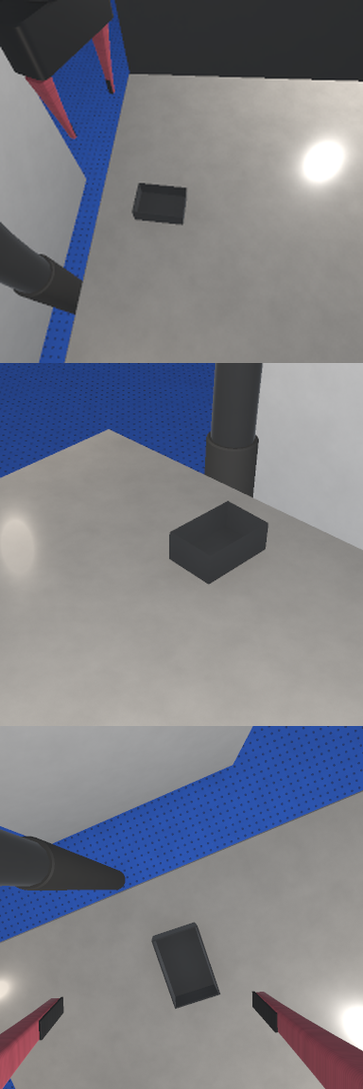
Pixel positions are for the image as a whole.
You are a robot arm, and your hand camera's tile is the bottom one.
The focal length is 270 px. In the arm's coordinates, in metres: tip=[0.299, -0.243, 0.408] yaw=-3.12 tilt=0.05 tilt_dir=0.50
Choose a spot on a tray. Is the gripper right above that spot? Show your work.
Tray: at (185, 966)
Spot straight below the gripper: (165, 922)
Offset right in the image ≈ 0.034 m
Offset up in the image ≈ -0.077 m
Image right, in the arm's axes = (cos(yaw), sin(yaw)) = (cos(-3.12), sin(-3.12)) = (-1.000, -0.022)
Image up, in the arm's axes = (-sin(yaw), cos(yaw)) = (0.022, -1.000)
Move = offset right × image right + offset up × image up = 0.034 × (-1.000, -0.022) + (-0.077) × (0.022, -1.000) = (-0.036, 0.076) m
Target = tip + move = (0.299, -0.243) + (-0.036, 0.076) = (0.263, -0.167) m
Distance to move = √((-0.036)² + 0.076²) = 0.084 m
Lined up (within 0.02 m)? 0.084 ≥ 0.02, so no
